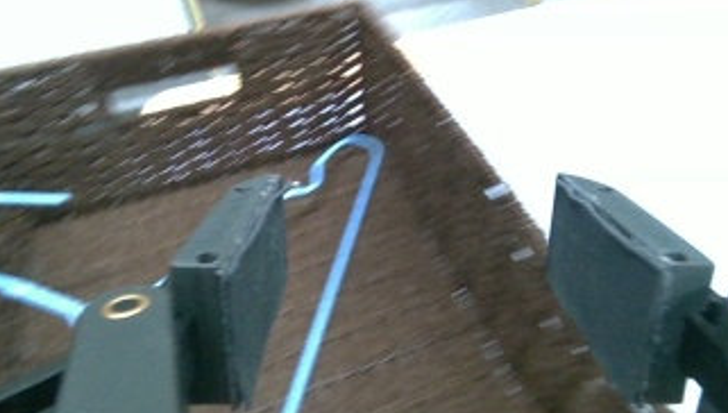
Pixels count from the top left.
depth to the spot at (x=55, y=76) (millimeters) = 284
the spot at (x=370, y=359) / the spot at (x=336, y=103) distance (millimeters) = 186
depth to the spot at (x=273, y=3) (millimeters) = 1703
